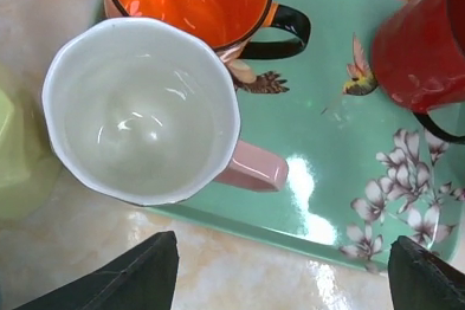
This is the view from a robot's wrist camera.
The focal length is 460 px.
if the hand moves 37 centimetres straight ahead, does it still fall short of the tray at (372,181)

no

Tell me whether the tray at (372,181) sits left of the fingers.

no

I need the distance from the fingertips to the black handle at (288,19). No need to be exact. Tell me briefly.

roughly 17 centimetres

